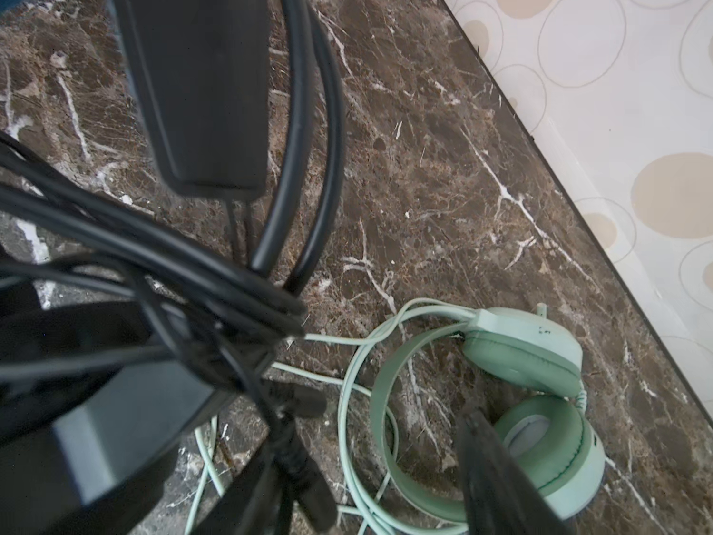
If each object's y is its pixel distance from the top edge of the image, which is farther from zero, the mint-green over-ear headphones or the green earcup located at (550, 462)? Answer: The green earcup
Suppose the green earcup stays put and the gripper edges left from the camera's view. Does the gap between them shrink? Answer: No
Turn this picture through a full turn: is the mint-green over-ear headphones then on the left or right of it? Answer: Right
